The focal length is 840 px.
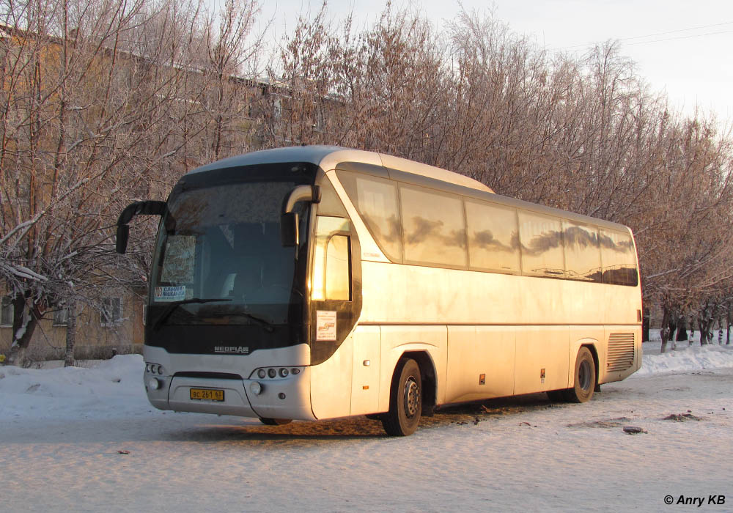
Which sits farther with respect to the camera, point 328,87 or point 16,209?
point 328,87

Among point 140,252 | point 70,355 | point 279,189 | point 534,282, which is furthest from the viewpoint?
point 70,355

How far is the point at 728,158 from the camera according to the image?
106 feet

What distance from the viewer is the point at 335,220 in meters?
10.3

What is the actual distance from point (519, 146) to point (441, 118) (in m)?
2.37

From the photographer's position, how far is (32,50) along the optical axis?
48.4ft

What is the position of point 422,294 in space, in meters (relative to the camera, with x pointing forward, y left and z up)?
(11.64, -0.77, -0.53)

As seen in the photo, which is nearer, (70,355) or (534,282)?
(534,282)

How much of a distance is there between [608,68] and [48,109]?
22762mm

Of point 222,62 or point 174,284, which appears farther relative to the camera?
point 222,62

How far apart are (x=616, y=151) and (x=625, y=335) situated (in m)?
11.6

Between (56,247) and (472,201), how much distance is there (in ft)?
27.1

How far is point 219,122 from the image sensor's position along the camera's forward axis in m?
17.9

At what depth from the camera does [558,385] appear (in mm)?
15422

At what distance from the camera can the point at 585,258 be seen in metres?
16.9

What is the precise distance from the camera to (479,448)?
10023 mm

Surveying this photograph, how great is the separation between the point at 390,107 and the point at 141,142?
6661 millimetres

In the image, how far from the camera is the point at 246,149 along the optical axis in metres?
18.7

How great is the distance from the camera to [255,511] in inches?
255

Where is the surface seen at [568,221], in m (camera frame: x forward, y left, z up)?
(16.55, -3.96, 0.68)

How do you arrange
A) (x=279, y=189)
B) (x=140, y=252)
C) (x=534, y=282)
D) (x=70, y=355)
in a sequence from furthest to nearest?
1. (x=70, y=355)
2. (x=140, y=252)
3. (x=534, y=282)
4. (x=279, y=189)

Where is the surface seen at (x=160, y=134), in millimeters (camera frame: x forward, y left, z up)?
(16375, 3989, 2368)

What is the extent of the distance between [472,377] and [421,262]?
219 centimetres
